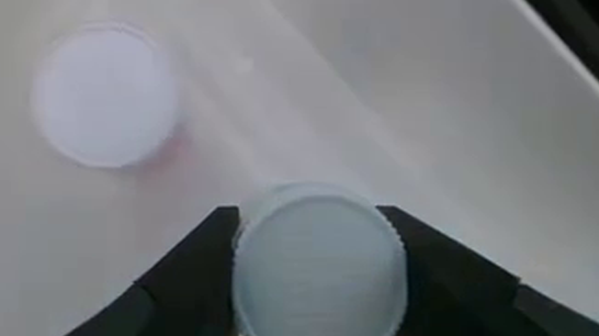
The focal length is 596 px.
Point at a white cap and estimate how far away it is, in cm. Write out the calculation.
Position in the image: (320, 280)
Endpoints: (232, 281), (407, 281)
Span in pixels = 407 - 232 = 175 px
True span: about 2.5 cm
Depth = focal length * true span / span in pixels = 596 * 2.5 / 175 = 8.5 cm
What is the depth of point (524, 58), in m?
0.108
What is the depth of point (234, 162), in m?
0.169
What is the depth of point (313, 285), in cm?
8.4
